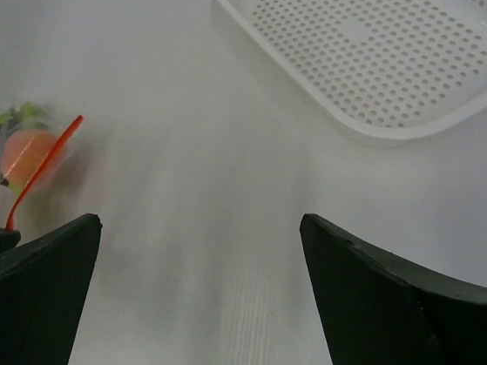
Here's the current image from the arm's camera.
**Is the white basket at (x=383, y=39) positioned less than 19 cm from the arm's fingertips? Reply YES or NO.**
NO

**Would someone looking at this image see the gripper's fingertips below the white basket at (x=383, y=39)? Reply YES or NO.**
YES

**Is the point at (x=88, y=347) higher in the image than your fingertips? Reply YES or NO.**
NO

